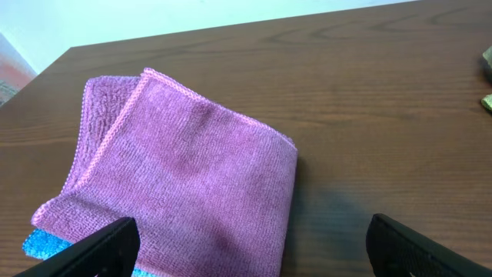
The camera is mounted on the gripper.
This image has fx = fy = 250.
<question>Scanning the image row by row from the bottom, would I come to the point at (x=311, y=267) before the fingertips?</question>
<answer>Yes.</answer>
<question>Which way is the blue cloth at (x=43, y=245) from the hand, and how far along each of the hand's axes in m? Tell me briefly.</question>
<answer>Should be 0.140 meters left, 0.067 meters down and 0.049 meters forward.</answer>
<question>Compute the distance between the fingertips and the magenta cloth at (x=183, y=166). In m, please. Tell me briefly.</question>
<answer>0.091 meters, roughly.</answer>
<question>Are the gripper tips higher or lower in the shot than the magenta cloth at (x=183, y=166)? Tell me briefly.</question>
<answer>In the shot, the gripper tips appear lower than the magenta cloth at (x=183, y=166).</answer>
